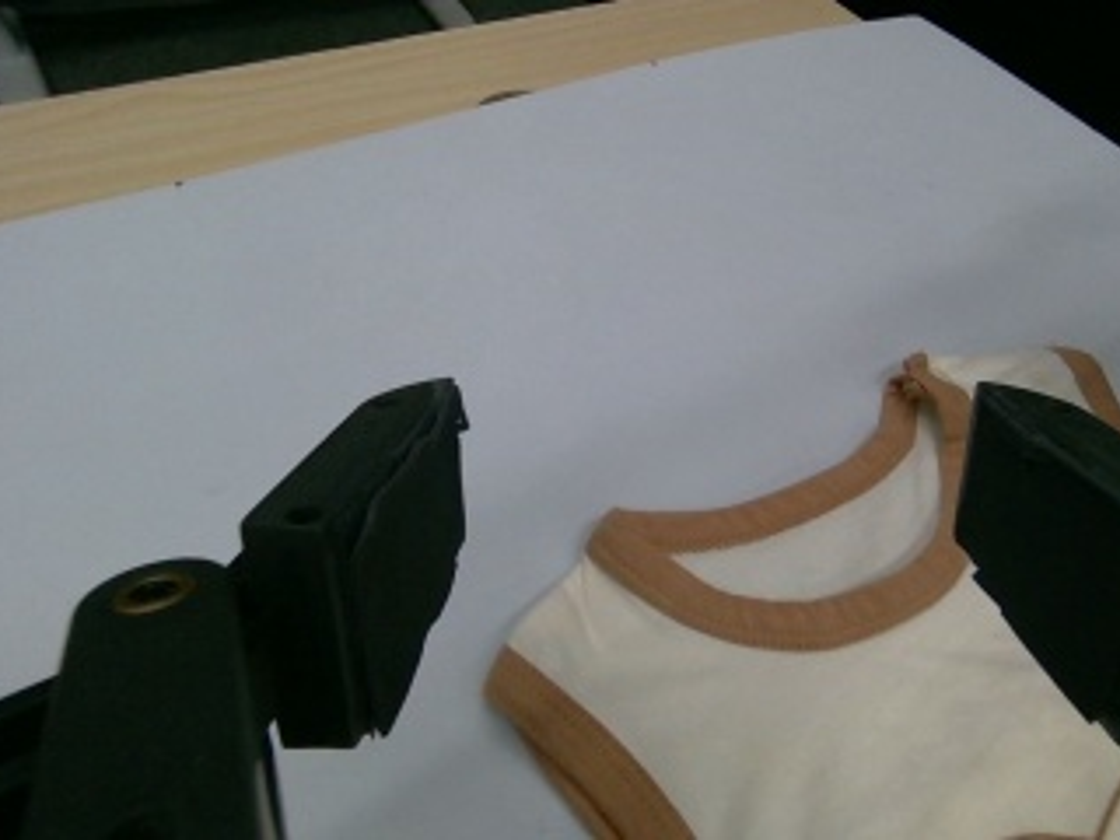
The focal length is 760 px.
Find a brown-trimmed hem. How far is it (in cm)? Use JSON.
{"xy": [614, 796], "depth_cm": 16.3}
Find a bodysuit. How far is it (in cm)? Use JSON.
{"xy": [768, 680], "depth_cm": 18.6}
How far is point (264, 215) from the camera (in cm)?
25.3
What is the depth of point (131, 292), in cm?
22.5
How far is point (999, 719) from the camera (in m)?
0.187
